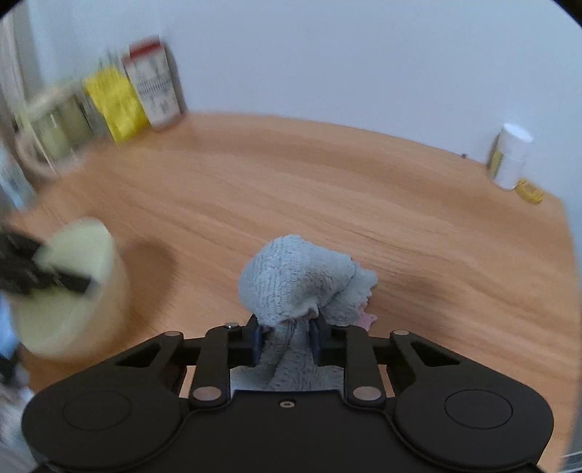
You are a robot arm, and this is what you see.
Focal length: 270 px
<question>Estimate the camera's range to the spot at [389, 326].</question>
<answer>25.3cm.</answer>
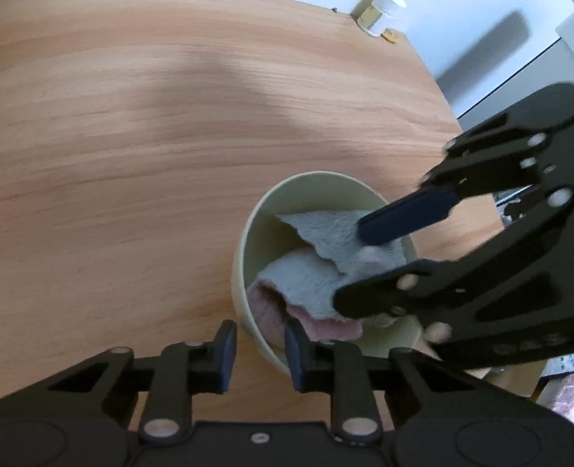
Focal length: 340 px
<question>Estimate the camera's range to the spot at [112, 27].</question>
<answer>25.3cm.</answer>
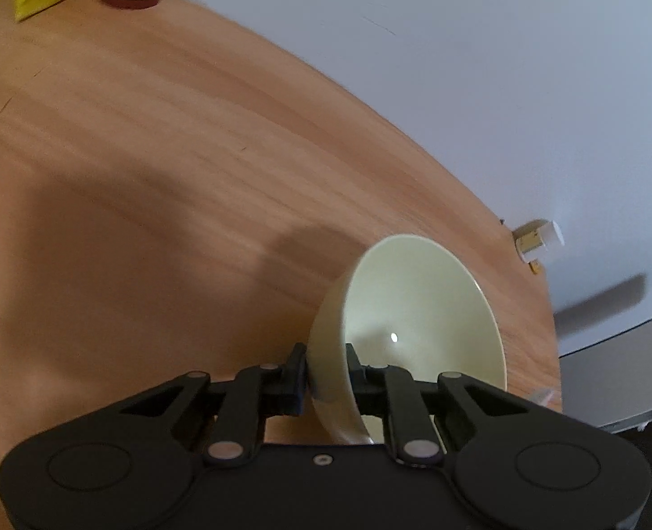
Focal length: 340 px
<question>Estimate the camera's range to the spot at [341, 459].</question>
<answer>5.7cm.</answer>
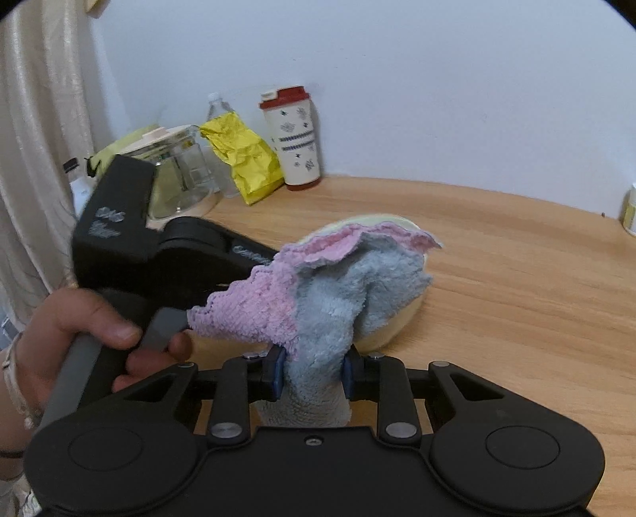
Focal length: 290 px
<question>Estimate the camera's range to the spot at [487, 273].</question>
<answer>34.1cm.</answer>
